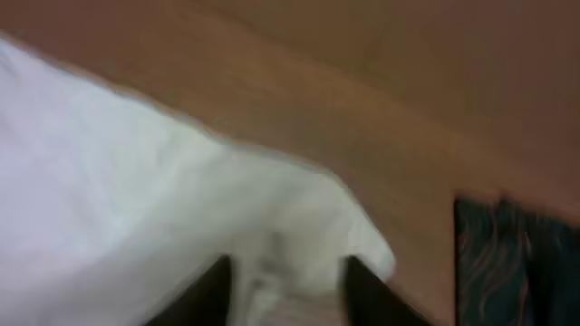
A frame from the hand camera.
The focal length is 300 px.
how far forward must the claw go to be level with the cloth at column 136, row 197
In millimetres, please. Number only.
142
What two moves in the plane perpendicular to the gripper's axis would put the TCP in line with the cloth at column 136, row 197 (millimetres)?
130 left, then 61 down
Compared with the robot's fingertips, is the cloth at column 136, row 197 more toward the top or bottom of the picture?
top
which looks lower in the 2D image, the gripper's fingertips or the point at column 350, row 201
the gripper's fingertips
